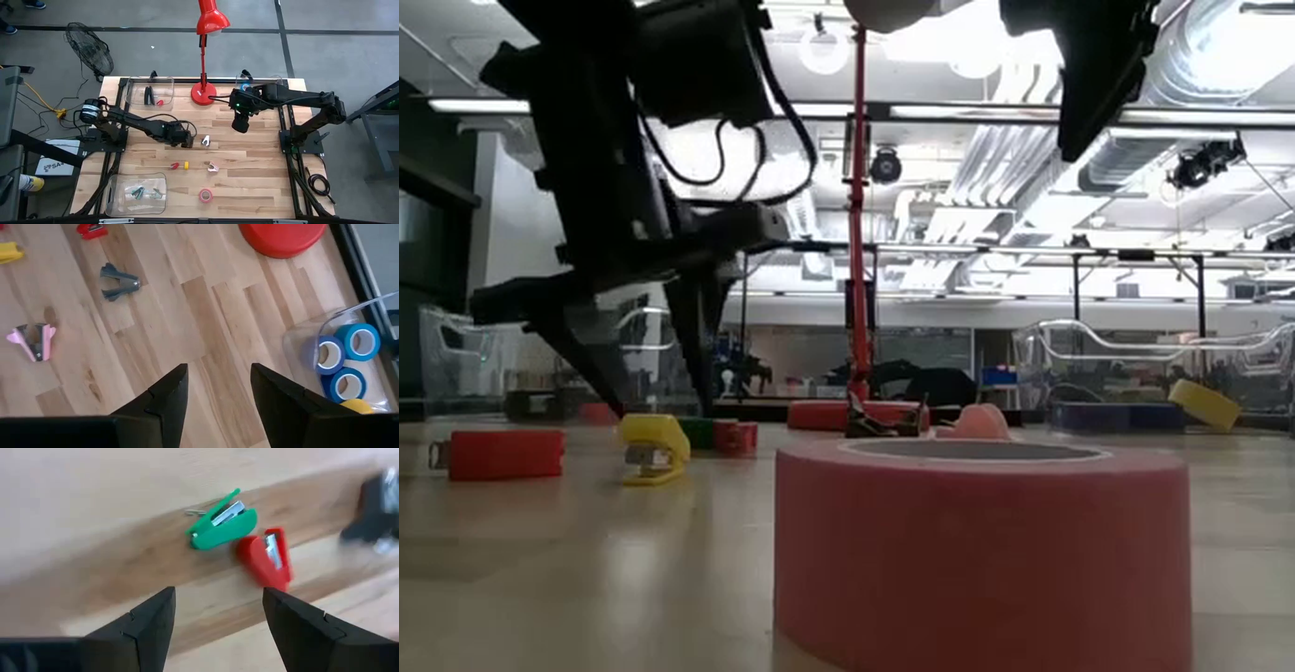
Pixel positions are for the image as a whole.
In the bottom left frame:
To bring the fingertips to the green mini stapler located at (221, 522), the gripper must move 0.1 cm right, 3.8 cm up and 1.6 cm forward.
